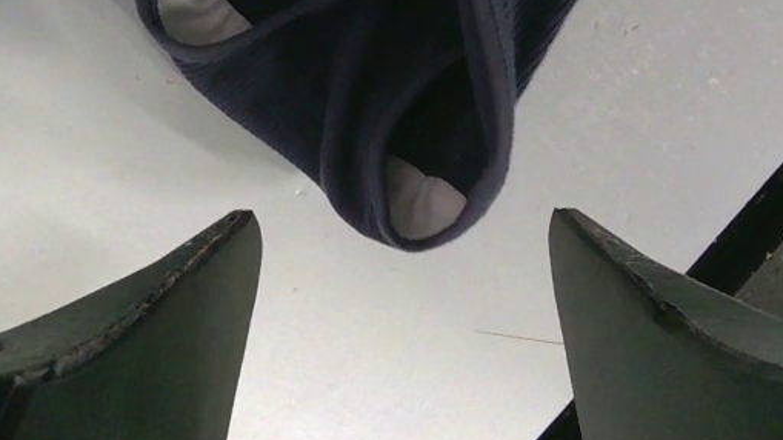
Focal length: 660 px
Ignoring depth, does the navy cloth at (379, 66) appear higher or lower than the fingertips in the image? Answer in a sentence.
In the image, the navy cloth at (379, 66) appears higher than the fingertips.

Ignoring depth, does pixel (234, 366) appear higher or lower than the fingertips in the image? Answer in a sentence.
Pixel (234, 366) is lower in the image.

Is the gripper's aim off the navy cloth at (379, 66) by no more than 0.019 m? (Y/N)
Y.

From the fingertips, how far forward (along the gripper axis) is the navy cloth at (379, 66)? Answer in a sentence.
Ignoring sideways offset, the navy cloth at (379, 66) is ahead of the fingertips along the gripper's pointing direction by 5.7 cm.

